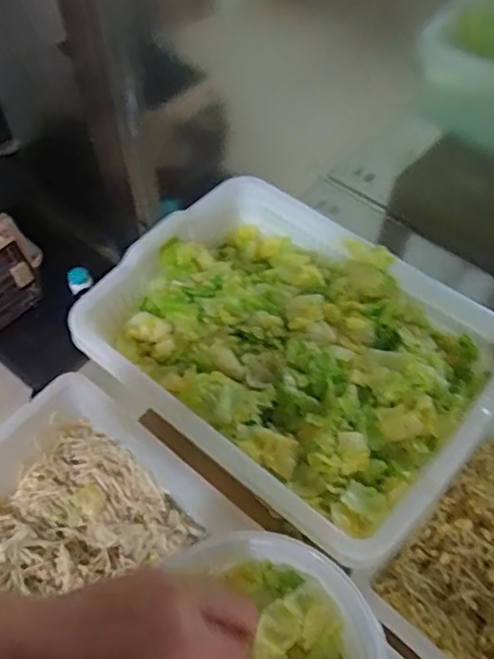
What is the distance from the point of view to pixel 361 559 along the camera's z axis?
0.551 m

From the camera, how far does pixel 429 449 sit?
2.062ft

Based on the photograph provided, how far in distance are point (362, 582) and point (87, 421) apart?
0.377 m

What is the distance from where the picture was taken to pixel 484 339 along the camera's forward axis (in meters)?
0.691

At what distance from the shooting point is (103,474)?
69.8 cm

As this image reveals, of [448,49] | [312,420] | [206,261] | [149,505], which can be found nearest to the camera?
[312,420]

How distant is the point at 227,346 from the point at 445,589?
0.346 meters

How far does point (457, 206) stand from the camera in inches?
43.19

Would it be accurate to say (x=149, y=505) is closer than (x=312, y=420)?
No

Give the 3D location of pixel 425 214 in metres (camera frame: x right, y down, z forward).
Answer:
(0.324, -0.207, 1.117)

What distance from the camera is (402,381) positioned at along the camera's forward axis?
0.637m

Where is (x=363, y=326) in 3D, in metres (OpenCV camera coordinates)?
(0.135, -0.003, 0.703)

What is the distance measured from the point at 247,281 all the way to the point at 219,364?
13.6cm

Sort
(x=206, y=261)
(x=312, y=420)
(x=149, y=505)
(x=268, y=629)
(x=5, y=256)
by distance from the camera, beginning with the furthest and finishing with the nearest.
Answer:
(x=5, y=256), (x=206, y=261), (x=149, y=505), (x=312, y=420), (x=268, y=629)

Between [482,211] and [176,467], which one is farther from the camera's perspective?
[482,211]

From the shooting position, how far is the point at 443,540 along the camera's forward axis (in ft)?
2.125

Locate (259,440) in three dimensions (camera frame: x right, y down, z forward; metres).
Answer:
(0.013, 0.114, 0.614)

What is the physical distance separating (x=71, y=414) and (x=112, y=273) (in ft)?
0.592

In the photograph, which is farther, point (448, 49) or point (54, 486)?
point (448, 49)

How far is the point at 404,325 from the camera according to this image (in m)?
0.707

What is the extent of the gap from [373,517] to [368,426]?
3.98 inches

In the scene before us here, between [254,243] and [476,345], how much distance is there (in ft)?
1.072

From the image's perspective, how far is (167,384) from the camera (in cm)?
65.5
